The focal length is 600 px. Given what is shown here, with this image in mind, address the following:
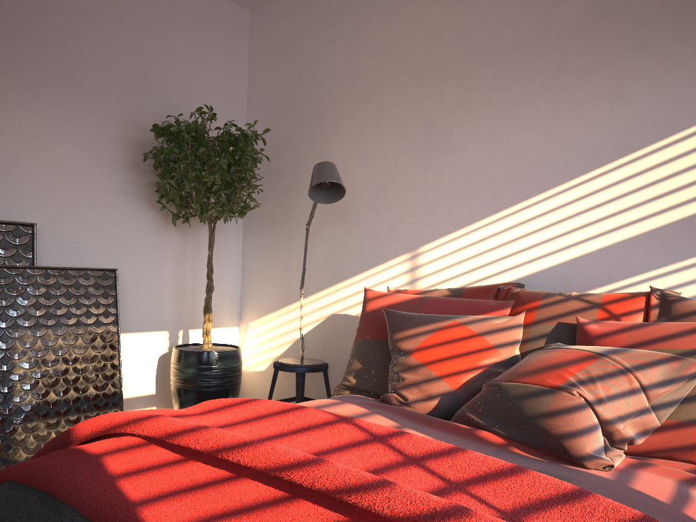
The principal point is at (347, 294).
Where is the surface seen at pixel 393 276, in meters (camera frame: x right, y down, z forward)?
(0.27, -0.10, 3.55)

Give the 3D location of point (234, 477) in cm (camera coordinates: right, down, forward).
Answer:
(-27, 43, 143)

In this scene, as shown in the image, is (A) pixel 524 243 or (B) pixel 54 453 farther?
(A) pixel 524 243

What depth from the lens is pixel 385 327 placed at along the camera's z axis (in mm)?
2767

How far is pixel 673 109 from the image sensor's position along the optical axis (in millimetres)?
2599

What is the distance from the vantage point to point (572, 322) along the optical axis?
8.20 ft

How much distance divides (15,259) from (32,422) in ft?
2.77

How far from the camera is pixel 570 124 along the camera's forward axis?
2884 millimetres

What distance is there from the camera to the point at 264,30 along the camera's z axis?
14.0 feet

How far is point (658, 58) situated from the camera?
264 centimetres

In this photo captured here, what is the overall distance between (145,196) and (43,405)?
140 cm

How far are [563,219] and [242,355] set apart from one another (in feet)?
8.17

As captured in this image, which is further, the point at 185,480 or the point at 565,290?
the point at 565,290

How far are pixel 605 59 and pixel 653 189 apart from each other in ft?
2.15

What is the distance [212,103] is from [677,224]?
2.99m

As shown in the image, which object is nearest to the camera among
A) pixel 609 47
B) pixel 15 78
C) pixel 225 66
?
pixel 609 47

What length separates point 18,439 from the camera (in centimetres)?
302

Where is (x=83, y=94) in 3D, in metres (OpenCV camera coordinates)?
(-1.52, -1.15, 3.45)

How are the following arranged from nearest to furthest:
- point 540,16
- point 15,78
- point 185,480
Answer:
point 185,480 < point 540,16 < point 15,78

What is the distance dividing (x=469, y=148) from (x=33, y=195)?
237cm

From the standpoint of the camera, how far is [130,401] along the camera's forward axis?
3.78 m

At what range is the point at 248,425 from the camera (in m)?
1.76
